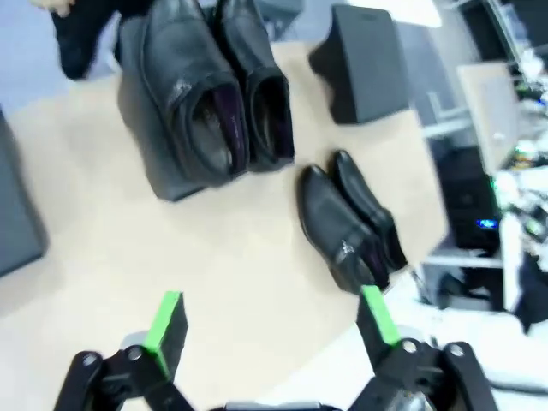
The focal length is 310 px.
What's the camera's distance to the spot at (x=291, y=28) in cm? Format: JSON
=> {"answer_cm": 162.7}
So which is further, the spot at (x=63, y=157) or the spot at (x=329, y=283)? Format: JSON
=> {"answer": "spot at (x=329, y=283)"}
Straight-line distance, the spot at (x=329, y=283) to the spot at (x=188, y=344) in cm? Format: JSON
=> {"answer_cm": 28.8}
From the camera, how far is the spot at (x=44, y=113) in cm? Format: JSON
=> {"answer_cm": 34.7}
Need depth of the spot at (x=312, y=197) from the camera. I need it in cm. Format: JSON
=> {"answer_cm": 53.4}
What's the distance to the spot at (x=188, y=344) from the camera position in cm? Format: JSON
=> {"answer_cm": 43.8}
